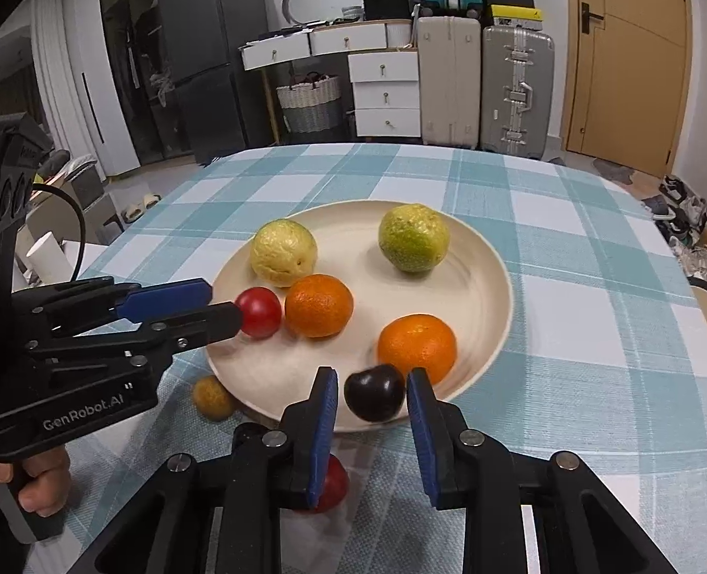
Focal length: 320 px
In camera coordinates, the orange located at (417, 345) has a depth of 149 millimeters.
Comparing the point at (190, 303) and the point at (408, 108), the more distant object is the point at (408, 108).
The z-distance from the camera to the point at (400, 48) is 1472 millimeters.
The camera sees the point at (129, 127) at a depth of 2677 millimeters.
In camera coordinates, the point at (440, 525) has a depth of 111 millimeters.
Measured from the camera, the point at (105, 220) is 1354 millimeters away.
